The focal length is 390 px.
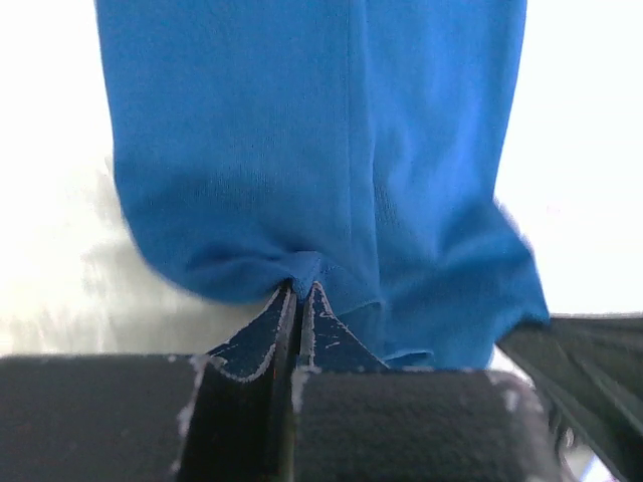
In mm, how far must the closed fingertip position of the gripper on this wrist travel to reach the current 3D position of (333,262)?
31

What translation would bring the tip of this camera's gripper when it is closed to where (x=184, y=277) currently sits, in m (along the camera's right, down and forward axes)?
(-0.048, -0.004, 0.008)

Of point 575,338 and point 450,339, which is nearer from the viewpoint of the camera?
point 575,338

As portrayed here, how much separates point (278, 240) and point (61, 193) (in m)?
0.081

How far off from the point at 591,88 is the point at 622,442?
232mm

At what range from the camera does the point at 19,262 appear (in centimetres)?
13.3

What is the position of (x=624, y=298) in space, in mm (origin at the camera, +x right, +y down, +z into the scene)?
(307, 56, 392)

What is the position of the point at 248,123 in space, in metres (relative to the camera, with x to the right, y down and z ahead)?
(-0.029, -0.048, 0.157)

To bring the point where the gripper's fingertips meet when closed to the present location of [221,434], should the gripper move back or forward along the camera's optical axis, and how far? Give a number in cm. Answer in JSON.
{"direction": "back", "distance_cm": 10.4}

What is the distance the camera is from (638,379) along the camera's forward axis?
147 millimetres

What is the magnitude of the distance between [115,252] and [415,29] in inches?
6.30

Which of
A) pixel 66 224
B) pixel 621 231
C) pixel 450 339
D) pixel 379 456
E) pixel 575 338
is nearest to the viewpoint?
pixel 379 456

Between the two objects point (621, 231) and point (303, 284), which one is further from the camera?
point (621, 231)

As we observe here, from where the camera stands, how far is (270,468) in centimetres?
7.4

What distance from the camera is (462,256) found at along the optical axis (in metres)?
0.201

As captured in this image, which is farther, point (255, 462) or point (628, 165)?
point (628, 165)

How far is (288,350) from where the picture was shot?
86 mm

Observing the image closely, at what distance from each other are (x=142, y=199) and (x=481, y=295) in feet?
0.518

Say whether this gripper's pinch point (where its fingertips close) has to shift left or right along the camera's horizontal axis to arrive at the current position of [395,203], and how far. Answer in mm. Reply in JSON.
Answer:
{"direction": "right", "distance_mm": 42}

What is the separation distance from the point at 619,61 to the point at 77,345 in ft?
1.237

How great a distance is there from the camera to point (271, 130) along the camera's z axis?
16.1 centimetres

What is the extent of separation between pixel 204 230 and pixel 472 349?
0.437 feet

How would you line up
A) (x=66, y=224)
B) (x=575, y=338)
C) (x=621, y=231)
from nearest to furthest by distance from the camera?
(x=66, y=224) < (x=575, y=338) < (x=621, y=231)

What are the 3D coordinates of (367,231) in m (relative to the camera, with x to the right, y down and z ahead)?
(0.022, -0.006, 0.183)

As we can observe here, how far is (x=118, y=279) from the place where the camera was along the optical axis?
0.495 feet

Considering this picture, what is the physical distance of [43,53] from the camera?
0.123m

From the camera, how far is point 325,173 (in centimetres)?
17.1
